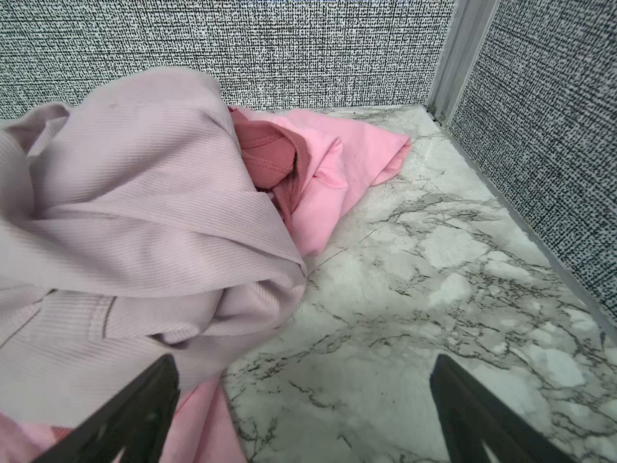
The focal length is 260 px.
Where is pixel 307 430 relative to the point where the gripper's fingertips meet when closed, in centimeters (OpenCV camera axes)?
(0.1, 5.5, 5.0)

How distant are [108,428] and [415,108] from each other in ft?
1.465

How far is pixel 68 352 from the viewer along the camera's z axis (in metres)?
0.112

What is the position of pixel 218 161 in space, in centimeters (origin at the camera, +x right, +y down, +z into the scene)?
(-5.3, -3.9, 15.1)

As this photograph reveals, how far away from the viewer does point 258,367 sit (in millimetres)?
165

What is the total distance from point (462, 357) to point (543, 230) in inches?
8.69

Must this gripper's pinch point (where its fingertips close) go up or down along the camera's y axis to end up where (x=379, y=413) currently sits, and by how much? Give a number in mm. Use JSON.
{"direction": "down", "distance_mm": 49}

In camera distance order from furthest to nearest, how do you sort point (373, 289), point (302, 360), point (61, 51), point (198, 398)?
point (61, 51), point (373, 289), point (302, 360), point (198, 398)

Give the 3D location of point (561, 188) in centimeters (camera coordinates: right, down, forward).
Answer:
(26.4, -4.2, 27.0)

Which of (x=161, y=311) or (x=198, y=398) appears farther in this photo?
(x=198, y=398)

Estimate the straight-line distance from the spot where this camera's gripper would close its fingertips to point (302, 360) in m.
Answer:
0.078

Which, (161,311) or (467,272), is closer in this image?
(161,311)

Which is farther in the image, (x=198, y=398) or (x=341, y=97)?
(x=341, y=97)

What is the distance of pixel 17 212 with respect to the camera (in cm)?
10.9

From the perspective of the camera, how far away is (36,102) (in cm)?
38.6

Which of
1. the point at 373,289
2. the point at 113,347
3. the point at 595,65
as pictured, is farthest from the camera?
the point at 595,65

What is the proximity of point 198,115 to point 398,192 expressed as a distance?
0.200 meters

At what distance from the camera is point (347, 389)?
0.159 metres

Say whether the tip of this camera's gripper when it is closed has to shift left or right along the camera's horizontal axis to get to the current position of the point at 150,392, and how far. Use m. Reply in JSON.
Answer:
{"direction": "left", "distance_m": 0.046}

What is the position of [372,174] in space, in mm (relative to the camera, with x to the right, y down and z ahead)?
(66, -56, 268)

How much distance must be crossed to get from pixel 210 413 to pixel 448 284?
0.595 ft

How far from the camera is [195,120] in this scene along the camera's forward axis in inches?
5.78

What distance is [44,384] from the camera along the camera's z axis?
4.42 inches

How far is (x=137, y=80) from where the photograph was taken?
0.527 ft

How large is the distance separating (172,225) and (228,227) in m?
0.026

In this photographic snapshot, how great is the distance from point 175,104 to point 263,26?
283mm

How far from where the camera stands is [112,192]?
0.429ft
